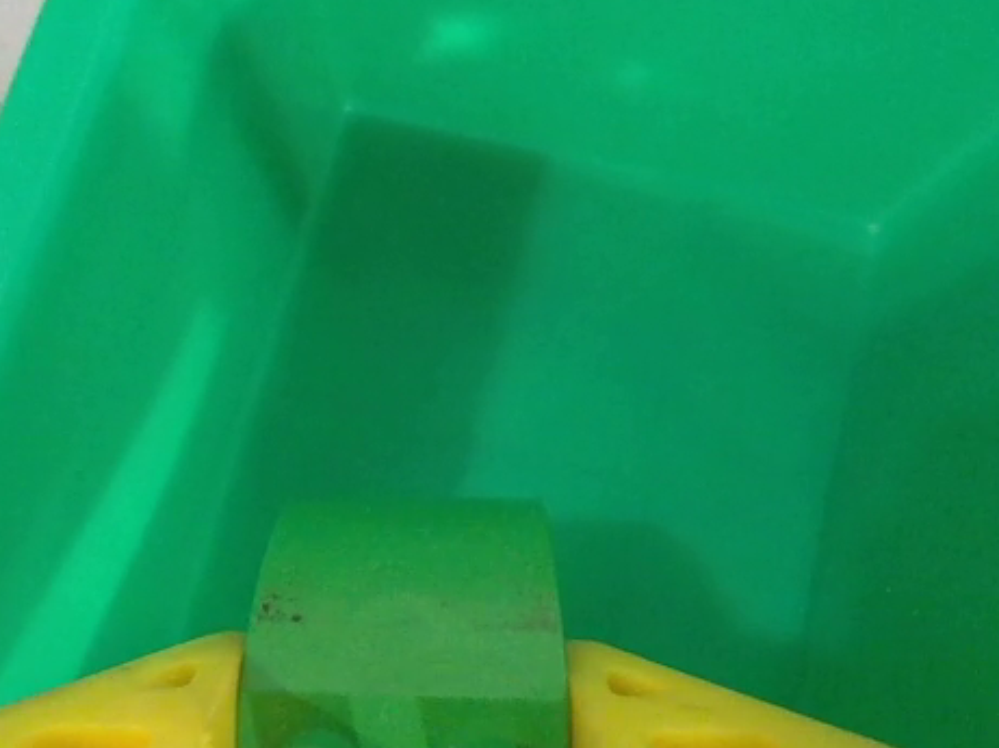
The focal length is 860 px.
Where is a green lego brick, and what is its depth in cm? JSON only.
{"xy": [406, 653], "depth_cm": 8.5}
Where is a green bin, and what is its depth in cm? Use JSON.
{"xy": [627, 176], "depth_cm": 15.2}
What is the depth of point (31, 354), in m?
0.084
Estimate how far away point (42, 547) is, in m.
0.094
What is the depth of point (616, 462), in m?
0.143
